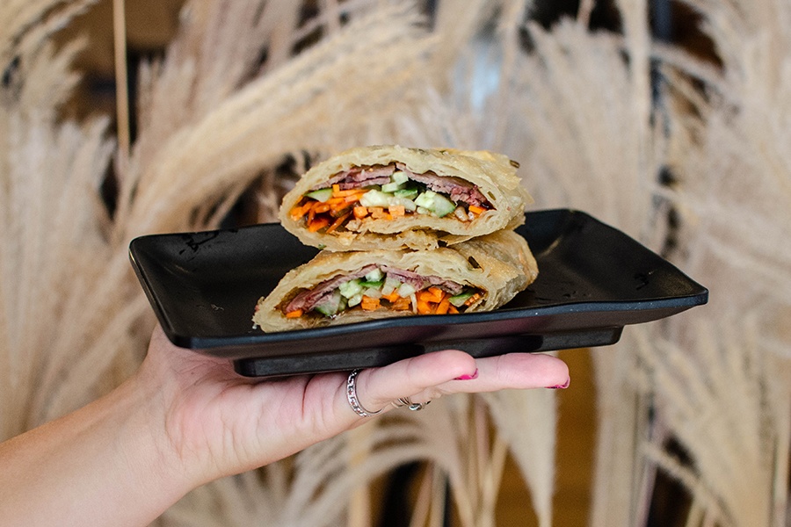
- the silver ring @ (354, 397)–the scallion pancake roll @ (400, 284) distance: 6.0 cm
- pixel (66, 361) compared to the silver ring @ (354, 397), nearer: The silver ring @ (354, 397)
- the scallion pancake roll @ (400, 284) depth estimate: 52.8 cm
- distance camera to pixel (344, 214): 53.8 cm
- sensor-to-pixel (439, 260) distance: 52.0 cm
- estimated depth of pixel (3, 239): 61.0 cm
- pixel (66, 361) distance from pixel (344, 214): 17.1 cm
